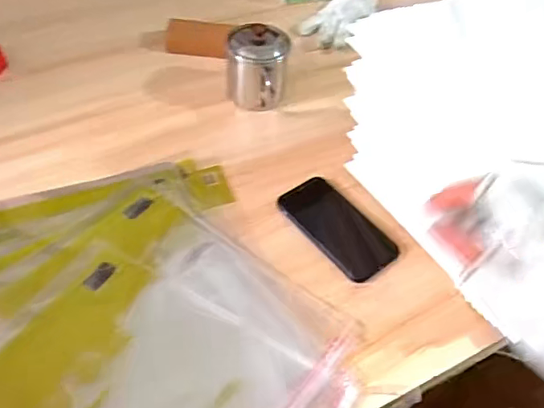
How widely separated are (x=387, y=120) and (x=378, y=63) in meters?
0.067

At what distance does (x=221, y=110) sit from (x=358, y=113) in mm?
212

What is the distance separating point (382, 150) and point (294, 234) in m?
0.149

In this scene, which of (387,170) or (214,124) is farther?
(214,124)

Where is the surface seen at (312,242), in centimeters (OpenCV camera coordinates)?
(4.7, 4.6, 62.4)

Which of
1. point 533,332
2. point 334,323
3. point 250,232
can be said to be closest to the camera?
point 533,332

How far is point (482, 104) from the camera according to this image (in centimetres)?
57.2

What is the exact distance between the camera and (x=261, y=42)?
0.713 meters

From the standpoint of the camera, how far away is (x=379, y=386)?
1.715 ft

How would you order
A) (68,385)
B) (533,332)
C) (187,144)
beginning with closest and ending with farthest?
(533,332)
(68,385)
(187,144)

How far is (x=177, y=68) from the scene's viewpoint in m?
0.801

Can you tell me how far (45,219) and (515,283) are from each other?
0.505 m

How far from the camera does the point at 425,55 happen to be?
0.583 meters

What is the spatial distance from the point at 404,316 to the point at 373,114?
240 mm

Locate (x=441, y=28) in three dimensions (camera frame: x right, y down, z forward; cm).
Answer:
(18.2, -18.8, 56.9)

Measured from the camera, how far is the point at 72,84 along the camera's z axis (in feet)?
2.907

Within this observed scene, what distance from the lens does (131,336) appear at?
536 millimetres

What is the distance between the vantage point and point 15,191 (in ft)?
2.160

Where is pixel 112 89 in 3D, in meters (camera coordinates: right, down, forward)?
(-0.270, -0.193, 0.896)

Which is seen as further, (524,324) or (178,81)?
(178,81)

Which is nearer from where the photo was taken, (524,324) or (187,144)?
(524,324)

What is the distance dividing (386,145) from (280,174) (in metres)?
0.150

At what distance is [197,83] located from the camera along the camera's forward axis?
2.584 ft
